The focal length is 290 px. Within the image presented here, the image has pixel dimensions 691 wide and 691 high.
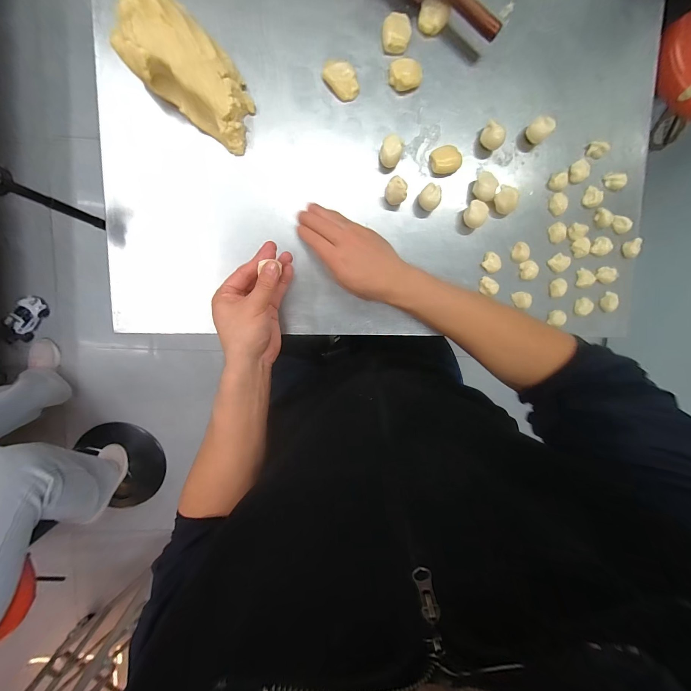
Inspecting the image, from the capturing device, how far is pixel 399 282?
376mm

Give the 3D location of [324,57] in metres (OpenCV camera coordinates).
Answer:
(-0.029, -0.402, 0.408)

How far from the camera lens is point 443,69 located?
425 millimetres

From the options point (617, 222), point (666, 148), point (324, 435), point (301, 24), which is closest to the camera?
point (324, 435)

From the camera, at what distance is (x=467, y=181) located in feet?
1.47

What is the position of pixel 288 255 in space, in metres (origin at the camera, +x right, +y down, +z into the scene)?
(-0.075, -0.119, 0.387)

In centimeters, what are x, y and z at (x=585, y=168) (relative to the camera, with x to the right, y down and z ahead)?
(36.2, -26.6, 44.0)

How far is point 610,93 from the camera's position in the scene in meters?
0.45

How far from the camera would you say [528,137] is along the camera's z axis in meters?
0.44

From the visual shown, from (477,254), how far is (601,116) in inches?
11.39

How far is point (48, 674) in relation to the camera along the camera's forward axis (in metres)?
1.08

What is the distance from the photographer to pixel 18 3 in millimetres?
1089

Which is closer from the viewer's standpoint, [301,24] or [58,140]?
[301,24]

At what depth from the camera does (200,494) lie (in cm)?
36.1

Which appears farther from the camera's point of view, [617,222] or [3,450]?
[3,450]

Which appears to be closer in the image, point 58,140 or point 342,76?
point 342,76

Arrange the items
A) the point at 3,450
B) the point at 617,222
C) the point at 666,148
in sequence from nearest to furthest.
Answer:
the point at 617,222
the point at 3,450
the point at 666,148

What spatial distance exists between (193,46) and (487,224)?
0.45 metres

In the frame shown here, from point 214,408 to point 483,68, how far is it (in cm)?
61.3

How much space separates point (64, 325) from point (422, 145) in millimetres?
1544

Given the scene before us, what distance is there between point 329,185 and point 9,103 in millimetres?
1613

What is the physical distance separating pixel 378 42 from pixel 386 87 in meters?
0.06

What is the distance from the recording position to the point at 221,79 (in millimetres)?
365
